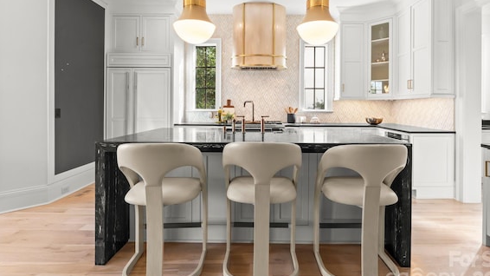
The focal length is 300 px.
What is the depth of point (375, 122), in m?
4.883
